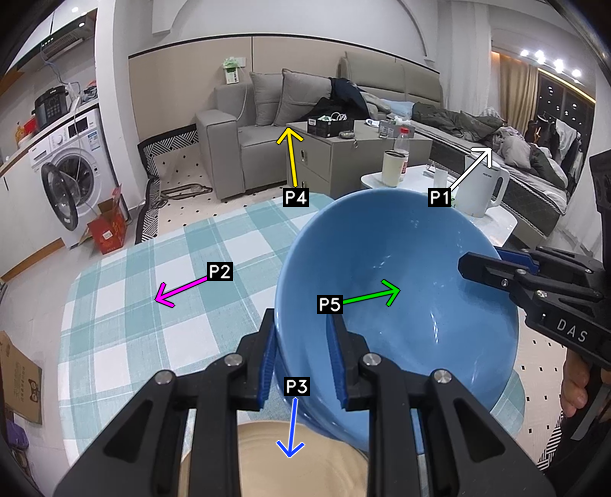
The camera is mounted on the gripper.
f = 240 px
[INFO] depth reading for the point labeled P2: 33.8 centimetres.
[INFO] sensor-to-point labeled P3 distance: 17.7 centimetres.
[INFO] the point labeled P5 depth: 18.2 centimetres.
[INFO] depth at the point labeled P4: 109.0 centimetres.
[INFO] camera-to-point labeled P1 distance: 141.1 centimetres.
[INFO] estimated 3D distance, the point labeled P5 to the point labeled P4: 114.0 centimetres.
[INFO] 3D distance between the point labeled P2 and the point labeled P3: 31.5 centimetres.
